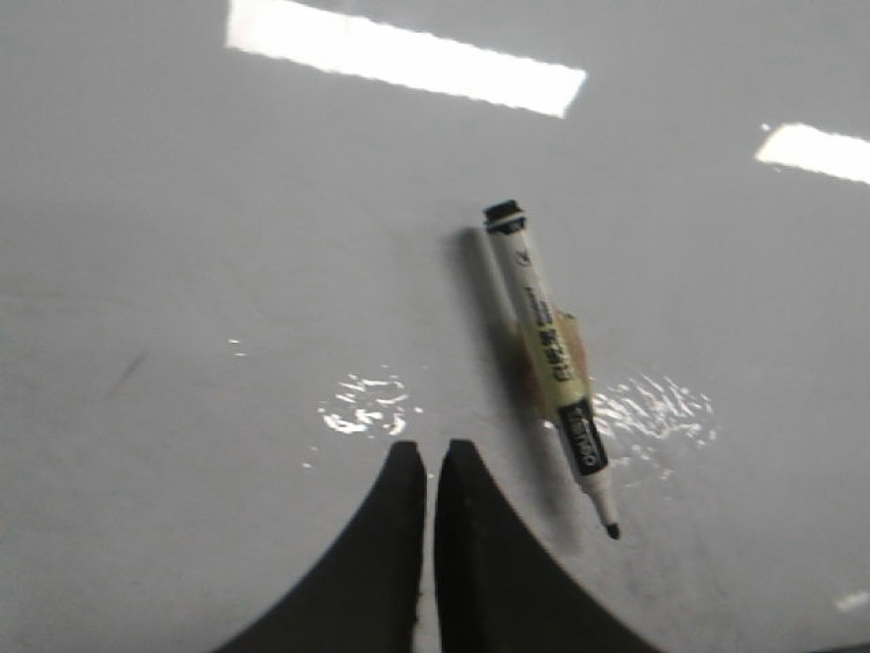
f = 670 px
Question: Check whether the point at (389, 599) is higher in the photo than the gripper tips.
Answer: no

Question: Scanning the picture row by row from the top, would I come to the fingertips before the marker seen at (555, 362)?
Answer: no

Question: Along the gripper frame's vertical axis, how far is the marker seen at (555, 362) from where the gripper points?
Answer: 0.036 metres down

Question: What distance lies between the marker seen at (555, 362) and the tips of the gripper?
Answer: 0.137 metres

